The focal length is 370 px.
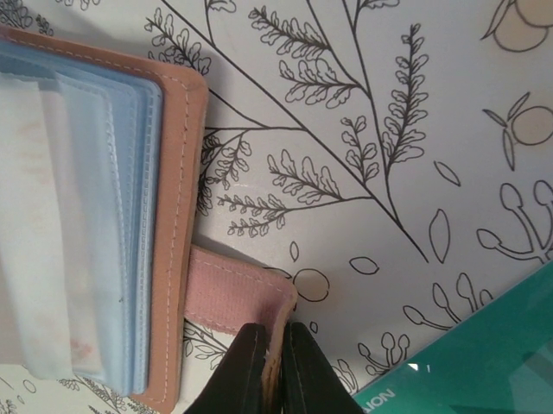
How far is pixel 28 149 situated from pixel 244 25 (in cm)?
5.7

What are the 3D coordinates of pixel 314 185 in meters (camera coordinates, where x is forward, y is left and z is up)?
(0.082, -0.008, 0.005)

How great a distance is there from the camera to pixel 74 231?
0.092 m

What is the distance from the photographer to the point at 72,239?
3.67 inches

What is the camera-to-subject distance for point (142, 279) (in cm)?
9.5

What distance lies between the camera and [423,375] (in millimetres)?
86

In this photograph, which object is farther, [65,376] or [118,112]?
[65,376]

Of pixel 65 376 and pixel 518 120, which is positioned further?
pixel 65 376

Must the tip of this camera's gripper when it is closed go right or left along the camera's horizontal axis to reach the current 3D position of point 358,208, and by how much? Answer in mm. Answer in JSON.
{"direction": "right", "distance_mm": 17}

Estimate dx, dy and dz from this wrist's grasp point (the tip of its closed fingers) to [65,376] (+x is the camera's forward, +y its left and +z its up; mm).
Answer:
(19, 67, -19)

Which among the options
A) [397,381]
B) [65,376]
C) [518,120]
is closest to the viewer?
[518,120]

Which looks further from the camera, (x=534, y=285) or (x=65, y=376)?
(x=65, y=376)

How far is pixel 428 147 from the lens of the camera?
7.2cm

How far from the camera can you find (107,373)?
109 mm

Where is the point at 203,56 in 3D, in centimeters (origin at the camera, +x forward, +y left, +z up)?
(8.1, 1.6, 3.3)

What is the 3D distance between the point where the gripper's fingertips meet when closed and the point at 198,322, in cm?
2.3

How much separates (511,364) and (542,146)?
1.84 inches

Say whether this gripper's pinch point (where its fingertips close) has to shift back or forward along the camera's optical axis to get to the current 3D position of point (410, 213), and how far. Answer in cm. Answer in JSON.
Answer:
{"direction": "back", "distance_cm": 1.8}

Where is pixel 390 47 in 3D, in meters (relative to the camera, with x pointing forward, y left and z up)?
(0.069, -0.021, 0.030)

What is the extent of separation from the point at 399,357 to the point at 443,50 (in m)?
0.067

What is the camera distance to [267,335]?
0.304 ft

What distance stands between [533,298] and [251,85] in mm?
72

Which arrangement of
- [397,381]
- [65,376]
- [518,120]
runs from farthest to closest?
[65,376], [397,381], [518,120]

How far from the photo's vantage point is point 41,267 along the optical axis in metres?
0.098

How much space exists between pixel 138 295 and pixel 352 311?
55 millimetres

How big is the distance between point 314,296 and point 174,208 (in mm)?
40

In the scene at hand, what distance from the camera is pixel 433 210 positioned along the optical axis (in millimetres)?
75
